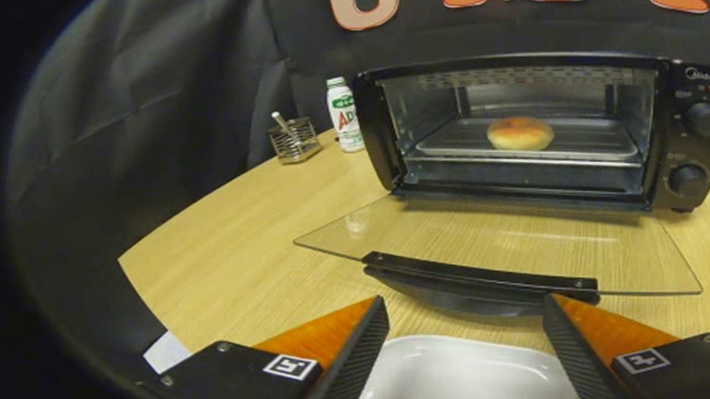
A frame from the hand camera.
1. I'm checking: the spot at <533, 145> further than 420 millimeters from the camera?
No.
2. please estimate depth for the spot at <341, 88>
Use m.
0.662
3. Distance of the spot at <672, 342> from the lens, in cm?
5.0
